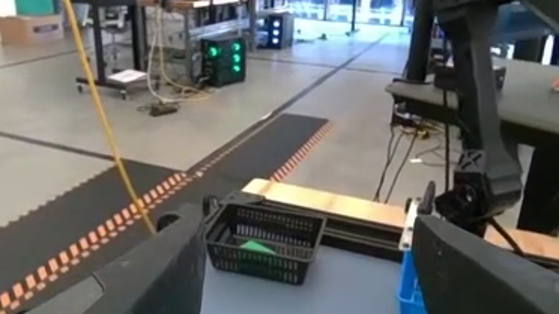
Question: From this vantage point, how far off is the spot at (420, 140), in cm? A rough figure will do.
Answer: 375 cm.

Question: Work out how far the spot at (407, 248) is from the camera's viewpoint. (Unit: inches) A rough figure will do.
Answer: 28 in.

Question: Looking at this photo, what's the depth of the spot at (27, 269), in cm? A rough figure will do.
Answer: 204 cm.

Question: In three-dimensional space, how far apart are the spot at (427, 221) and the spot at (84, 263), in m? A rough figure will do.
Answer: 2.24 m.

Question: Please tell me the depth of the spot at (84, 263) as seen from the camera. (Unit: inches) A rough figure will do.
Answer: 83 in.

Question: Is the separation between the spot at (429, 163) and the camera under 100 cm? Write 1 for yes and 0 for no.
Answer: 0

